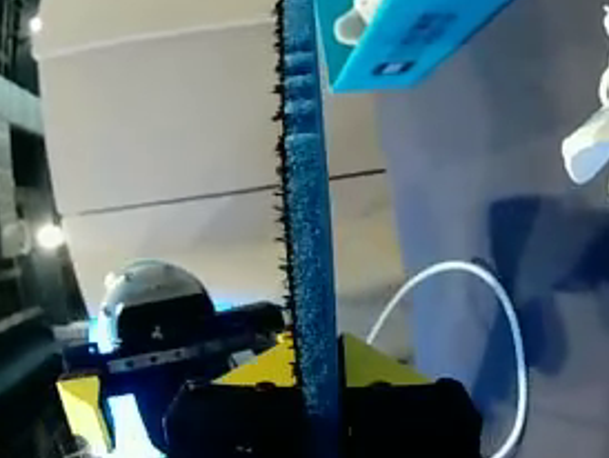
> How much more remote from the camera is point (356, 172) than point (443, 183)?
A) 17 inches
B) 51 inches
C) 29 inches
B
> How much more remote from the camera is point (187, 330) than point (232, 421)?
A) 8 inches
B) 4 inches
A
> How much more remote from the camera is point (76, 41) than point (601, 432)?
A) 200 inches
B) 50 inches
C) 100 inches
B
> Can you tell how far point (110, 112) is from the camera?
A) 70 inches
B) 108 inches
A
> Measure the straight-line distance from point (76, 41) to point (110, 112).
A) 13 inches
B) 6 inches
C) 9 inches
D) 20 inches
A
